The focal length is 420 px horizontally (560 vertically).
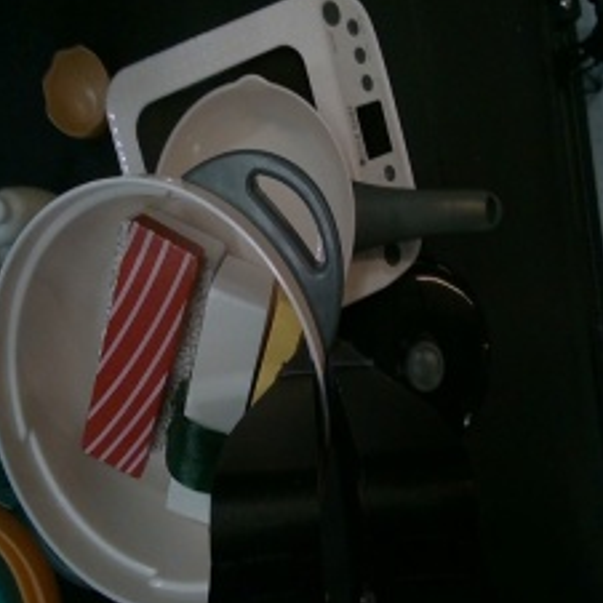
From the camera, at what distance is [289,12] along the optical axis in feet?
0.88

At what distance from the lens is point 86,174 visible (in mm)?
294

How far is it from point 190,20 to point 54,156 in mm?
119

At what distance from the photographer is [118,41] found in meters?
0.29

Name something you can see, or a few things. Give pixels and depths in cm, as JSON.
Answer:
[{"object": "grey handle", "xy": [436, 212], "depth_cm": 24.9}]

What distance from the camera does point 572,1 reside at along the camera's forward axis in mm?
299

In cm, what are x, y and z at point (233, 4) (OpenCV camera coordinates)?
(-4.8, -15.8, 29.2)

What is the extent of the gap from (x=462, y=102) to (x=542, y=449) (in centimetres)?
20.8

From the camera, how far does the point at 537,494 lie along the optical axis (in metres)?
0.32

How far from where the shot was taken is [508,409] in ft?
1.04

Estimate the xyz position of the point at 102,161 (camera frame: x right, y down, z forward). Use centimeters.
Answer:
(-13.9, -7.4, 29.3)

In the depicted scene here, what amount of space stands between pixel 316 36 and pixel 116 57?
14.0 centimetres

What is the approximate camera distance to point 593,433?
1.047 ft

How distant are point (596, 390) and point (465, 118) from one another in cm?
18.8

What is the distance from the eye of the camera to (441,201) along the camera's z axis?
249mm
